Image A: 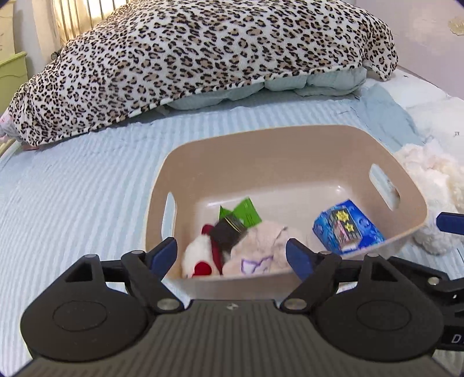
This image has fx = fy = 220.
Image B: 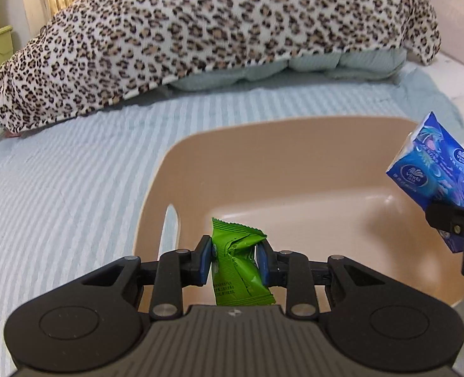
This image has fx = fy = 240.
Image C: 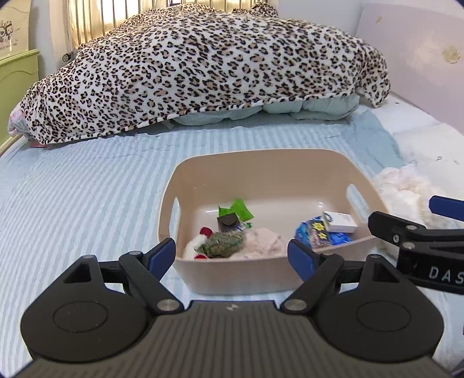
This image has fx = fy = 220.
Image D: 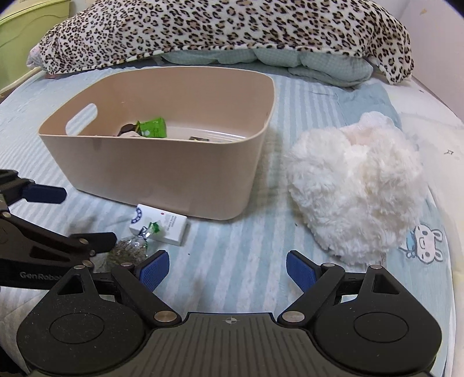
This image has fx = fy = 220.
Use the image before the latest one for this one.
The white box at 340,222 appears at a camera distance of 0.294m.
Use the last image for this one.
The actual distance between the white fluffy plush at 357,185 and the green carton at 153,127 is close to 0.324m.
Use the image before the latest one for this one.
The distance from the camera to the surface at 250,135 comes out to 0.621m.
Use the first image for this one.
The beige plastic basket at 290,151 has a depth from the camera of 0.316m.
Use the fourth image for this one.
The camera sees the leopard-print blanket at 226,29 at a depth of 0.459m.
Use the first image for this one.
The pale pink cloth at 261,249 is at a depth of 0.222m.
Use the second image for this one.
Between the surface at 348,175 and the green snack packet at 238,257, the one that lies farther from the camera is the surface at 348,175.
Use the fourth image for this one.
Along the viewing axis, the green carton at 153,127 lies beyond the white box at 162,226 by 0.121m.
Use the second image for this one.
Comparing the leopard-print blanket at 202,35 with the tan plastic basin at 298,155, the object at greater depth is the leopard-print blanket.
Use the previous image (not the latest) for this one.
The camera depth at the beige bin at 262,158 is 0.368m.
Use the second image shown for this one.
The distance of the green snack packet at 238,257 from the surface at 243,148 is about 0.142m.
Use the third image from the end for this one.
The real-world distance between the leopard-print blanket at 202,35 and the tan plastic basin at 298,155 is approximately 0.353m.
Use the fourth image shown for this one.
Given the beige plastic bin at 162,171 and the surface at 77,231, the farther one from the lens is the surface at 77,231.
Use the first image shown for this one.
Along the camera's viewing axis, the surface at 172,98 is 0.552m out.
